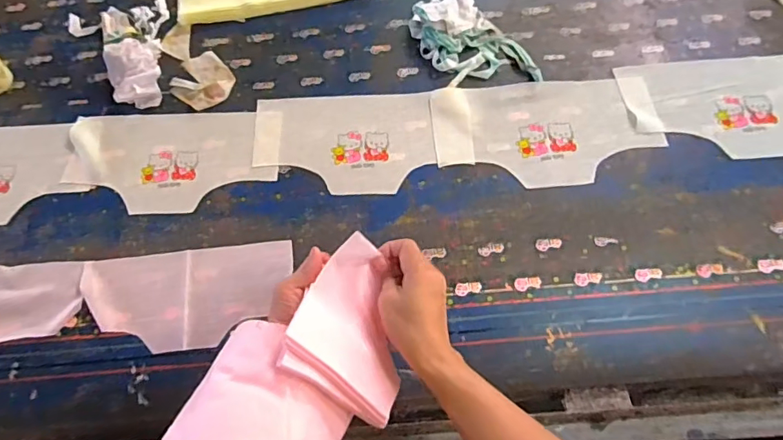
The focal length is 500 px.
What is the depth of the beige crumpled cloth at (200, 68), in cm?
80.2
